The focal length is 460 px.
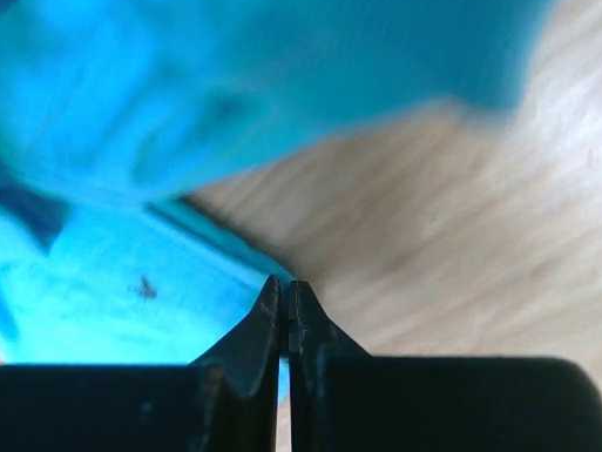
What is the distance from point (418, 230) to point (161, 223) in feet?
0.26

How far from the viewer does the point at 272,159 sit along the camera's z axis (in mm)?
129

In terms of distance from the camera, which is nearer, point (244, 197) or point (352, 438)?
point (352, 438)

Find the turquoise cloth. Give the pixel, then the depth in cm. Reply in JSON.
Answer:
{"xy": [99, 299], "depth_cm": 17.6}

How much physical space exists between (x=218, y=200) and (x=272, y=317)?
0.06 metres

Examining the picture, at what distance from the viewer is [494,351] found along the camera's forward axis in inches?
5.67

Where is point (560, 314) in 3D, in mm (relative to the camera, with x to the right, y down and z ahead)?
(74, 25, 131)

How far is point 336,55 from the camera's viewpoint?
0.11 meters

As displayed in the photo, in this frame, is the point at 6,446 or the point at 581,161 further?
the point at 581,161

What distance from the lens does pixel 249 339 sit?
3.63 inches

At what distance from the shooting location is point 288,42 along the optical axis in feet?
0.36

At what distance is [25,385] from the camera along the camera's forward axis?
3.2 cm

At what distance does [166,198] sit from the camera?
0.15 meters

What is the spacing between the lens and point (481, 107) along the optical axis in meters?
0.11

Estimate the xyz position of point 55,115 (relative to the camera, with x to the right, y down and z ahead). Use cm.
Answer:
(-6.7, -3.0, 12.5)

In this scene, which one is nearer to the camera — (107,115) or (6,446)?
(6,446)

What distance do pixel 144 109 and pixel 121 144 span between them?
0.01 m

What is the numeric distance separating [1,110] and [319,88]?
0.09 metres
